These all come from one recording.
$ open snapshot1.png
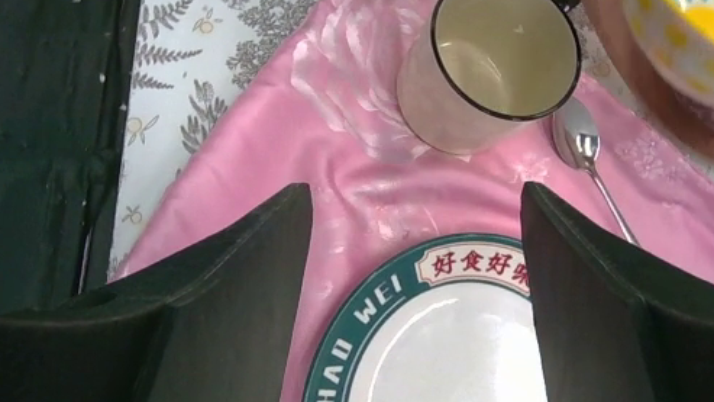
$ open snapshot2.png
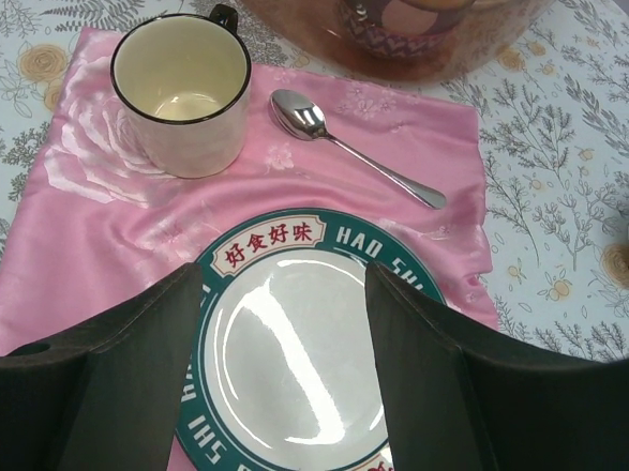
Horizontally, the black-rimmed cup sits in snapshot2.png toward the left.
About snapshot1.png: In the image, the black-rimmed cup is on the right.
